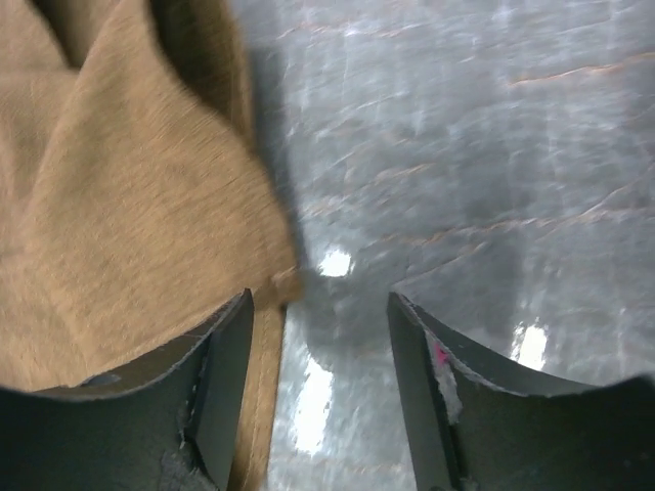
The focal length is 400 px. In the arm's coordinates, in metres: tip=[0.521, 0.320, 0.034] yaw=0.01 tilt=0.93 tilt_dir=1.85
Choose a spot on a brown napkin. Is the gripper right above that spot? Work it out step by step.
Brown napkin: at (141, 217)
Spot straight below the gripper: (331, 298)
Gap right in the image ~ -0.078 m
Gap up in the image ~ 0.035 m
Image right, in the arm's axes = (cos(yaw), sin(yaw)) = (cos(0.01), sin(0.01)) = (1.000, 0.010)
Image up, in the arm's axes = (-sin(yaw), cos(yaw)) = (-0.010, 1.000)
Move = gap right * image right + gap up * image up = -0.078 * (1.000, 0.010) + 0.035 * (-0.010, 1.000) = (-0.078, 0.034) m
New position = tip + move = (0.521, 0.320) + (-0.078, 0.034) = (0.443, 0.354) m
Distance to move = sqrt((-0.078)**2 + 0.034**2) = 0.085 m
Lined up (within 0.02 m)? 0.085 >= 0.02, so no
